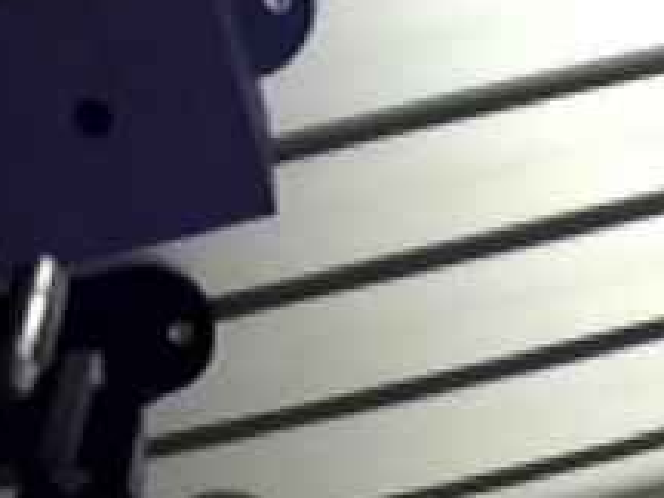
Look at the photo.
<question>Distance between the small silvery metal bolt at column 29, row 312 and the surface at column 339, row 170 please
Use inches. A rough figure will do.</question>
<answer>8 inches.</answer>
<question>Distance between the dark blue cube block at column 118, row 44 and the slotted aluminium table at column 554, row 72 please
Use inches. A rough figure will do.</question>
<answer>6 inches.</answer>
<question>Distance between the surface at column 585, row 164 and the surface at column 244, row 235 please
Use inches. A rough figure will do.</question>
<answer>4 inches.</answer>
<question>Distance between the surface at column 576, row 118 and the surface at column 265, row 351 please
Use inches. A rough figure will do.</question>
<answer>5 inches.</answer>
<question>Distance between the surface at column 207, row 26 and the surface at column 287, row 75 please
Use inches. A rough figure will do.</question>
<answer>3 inches.</answer>
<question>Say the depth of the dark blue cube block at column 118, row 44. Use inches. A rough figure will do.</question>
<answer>11 inches.</answer>
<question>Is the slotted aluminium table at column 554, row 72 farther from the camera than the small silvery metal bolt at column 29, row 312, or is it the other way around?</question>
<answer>The slotted aluminium table.</answer>
